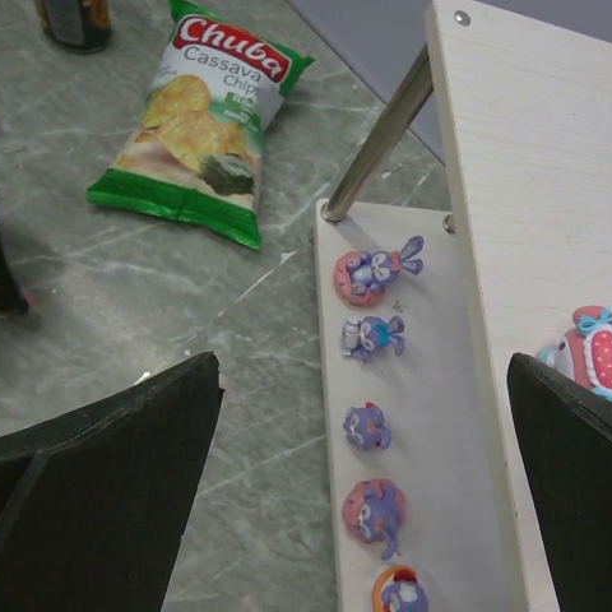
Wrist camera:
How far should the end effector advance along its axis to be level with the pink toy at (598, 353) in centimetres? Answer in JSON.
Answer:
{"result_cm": 4}
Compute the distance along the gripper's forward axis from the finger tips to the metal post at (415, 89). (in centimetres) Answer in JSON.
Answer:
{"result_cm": 29}
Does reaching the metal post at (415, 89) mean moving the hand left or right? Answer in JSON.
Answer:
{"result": "right"}
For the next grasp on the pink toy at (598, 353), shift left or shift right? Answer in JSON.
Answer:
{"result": "right"}
